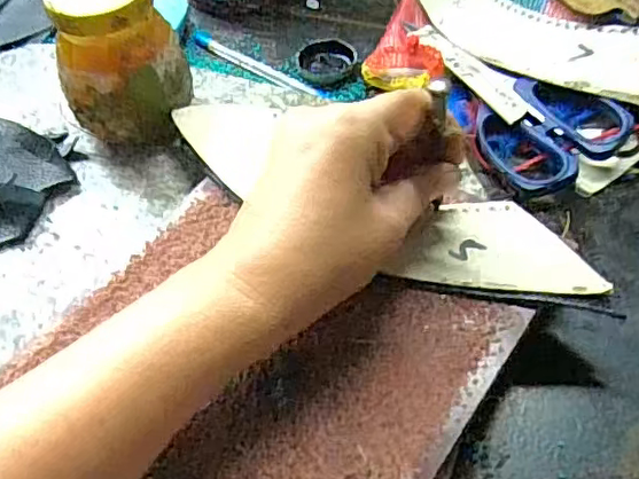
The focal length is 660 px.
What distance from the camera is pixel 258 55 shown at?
19.01 inches

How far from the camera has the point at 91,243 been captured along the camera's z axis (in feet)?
1.18

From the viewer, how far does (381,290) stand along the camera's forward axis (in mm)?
304

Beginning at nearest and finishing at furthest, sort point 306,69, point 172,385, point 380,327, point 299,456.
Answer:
point 172,385, point 299,456, point 380,327, point 306,69

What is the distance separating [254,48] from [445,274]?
0.868ft

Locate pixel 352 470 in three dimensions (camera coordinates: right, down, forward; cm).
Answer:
(1.3, 9.1, 25.7)

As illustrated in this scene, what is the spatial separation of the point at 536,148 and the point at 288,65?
0.601 ft

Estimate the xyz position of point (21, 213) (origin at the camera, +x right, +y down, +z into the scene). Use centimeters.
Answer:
(-16.4, -1.4, 36.1)

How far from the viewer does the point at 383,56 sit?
44.7 centimetres

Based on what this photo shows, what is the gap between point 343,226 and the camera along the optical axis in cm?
24.7

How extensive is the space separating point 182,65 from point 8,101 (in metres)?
0.14

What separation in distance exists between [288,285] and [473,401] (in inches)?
3.72

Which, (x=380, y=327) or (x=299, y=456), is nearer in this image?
(x=299, y=456)

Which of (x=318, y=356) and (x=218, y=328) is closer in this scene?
(x=218, y=328)

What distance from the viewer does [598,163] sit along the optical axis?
39.1cm

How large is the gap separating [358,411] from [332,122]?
0.390ft

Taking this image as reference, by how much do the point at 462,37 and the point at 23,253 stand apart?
316mm

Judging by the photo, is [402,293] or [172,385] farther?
[402,293]

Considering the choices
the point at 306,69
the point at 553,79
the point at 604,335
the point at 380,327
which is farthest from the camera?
the point at 306,69

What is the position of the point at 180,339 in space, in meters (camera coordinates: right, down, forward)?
(-0.047, 0.034, 0.223)

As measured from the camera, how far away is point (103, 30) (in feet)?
1.12

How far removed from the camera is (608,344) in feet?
1.07

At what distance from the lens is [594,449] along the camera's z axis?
294mm
